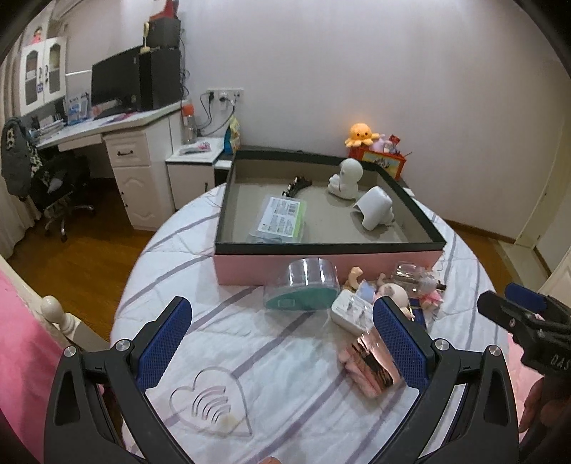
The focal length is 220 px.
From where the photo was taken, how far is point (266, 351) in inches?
6.82

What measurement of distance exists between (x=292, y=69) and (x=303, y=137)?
1.509 feet

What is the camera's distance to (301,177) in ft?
1.28

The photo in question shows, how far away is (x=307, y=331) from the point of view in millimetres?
192

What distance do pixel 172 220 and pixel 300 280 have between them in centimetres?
21.5

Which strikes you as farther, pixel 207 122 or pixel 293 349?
pixel 207 122

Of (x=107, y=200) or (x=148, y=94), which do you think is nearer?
(x=148, y=94)

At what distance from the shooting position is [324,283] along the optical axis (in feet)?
0.59

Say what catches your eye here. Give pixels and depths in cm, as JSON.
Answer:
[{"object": "shallow pink box", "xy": [244, 269], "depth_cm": 21.0}, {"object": "printed label", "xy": [282, 220], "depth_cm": 25.7}, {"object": "white adapter", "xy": [352, 309], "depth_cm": 16.9}, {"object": "shiny pink pack", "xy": [370, 361], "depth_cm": 14.0}, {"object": "round-headed white figurine", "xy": [346, 178], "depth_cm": 34.8}]

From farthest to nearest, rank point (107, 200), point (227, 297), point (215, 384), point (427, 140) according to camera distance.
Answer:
1. point (107, 200)
2. point (427, 140)
3. point (227, 297)
4. point (215, 384)

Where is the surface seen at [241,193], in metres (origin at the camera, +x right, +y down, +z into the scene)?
(-0.062, -0.066, 0.351)

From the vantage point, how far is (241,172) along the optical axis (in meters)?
0.37

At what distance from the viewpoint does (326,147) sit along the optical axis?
1.36 metres

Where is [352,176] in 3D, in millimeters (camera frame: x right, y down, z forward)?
(121, -97, 345)

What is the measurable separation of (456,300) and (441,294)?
0.097ft

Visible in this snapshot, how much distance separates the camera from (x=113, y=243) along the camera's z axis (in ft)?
3.67

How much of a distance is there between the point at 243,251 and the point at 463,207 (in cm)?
220.2

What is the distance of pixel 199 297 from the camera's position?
0.676ft
